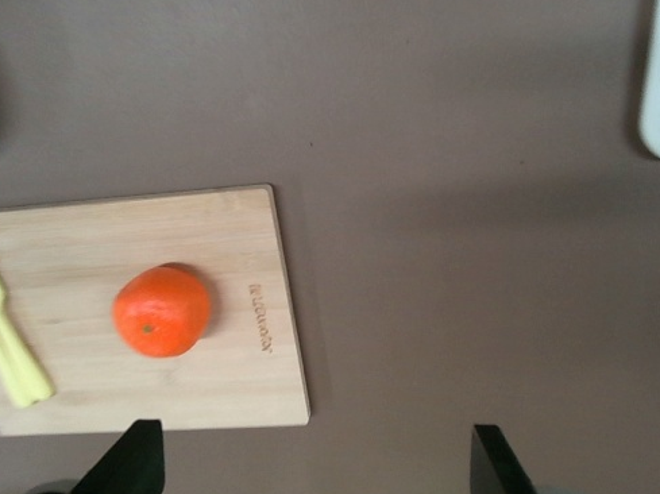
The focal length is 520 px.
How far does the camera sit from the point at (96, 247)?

45.9 cm

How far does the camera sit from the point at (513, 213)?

42.7 cm

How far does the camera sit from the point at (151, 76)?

41.2 cm

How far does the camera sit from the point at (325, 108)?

40.9 cm

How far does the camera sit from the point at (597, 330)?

45.9 cm

